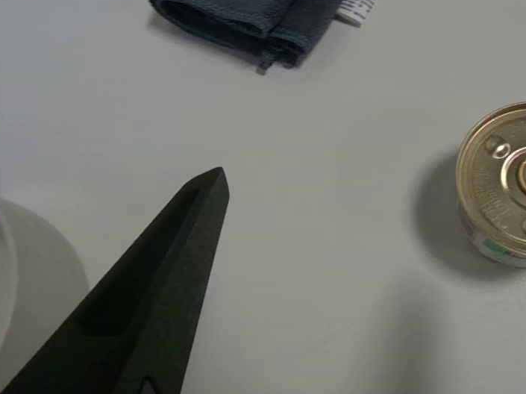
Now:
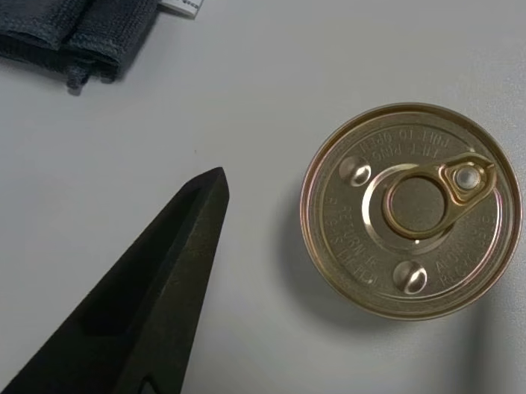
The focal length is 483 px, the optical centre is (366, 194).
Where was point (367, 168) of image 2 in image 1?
[506, 146]
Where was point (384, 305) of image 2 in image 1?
[514, 244]
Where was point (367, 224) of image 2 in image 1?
[504, 187]
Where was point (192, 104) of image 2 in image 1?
[348, 91]
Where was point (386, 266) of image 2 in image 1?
[517, 218]
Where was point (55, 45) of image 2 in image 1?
[264, 34]
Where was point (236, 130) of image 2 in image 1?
[382, 116]
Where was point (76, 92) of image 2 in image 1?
[263, 72]
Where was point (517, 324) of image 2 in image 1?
out of view
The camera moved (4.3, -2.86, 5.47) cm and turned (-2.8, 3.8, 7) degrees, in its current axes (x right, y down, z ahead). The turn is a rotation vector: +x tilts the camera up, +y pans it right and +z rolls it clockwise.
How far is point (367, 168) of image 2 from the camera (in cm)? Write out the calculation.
Same point in image 1: (506, 146)
Lens distortion: small
Without the rotation = (506, 146) rotated by (2.8, -3.8, -7) degrees = (465, 108)
Shift in x = 465 − 367 = 98 px
Pixels from centre = 465 − 366 = 99 px
Depth = (focal length × move right − pixels from centre × move ahead) ÷ shift = (483 × 4.3 − 99 × 5.47) ÷ 98 = (2076.9 − 541.53) ÷ 98 = 1535.37 ÷ 98 = 15.7 cm
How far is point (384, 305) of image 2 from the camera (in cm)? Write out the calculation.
Same point in image 1: (514, 244)
Lens distortion: small
Without the rotation = (514, 244) rotated by (2.8, -3.8, -7) degrees = (483, 204)
Shift in y = 204 − 305 = -101 px
Pixels from centre = 204 − 194 = 10 px
Depth = (focal length × move down − pixels from centre × move ahead) ÷ shift = (483 × (-2.86) − 10 × 5.47) ÷ (-101) = (-1381.38 − 54.7) ÷ (-101) = -1436.08 ÷ (-101) = 14.2 cm
